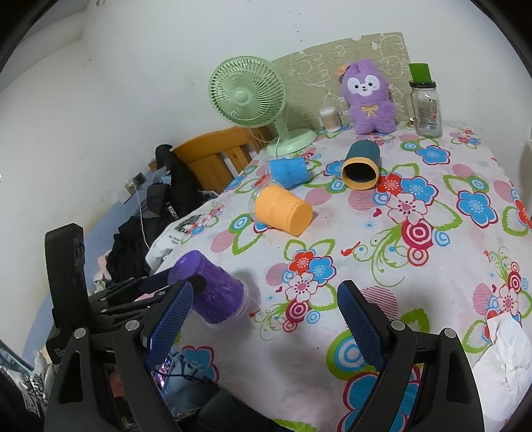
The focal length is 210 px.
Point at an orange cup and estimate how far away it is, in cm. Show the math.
Position in the image: (274, 206)
Opposite edges: (274, 227), (288, 190)
Size in the image = √((288 - 274)² + (227 - 190)²) = 40 px
Physical size ≈ 5.9 cm
Distance from the camera = focal length · physical size / size in the image = 210 · 5.9 / 40 = 31.0 cm
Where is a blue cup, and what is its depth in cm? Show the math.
Position in the image: (291, 173)
Opposite edges: (285, 158), (293, 187)
Size in the image = √((293 - 285)² + (187 - 158)²) = 30 px
Physical size ≈ 6.0 cm
Distance from the camera = focal length · physical size / size in the image = 210 · 6.0 / 30 = 42.0 cm
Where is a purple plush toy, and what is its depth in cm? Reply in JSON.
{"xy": [364, 87], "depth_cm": 39.3}
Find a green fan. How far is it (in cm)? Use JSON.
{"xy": [246, 87], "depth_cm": 42.5}
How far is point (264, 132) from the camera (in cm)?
71.7
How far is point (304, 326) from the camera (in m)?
0.205
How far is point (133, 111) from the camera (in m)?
0.911
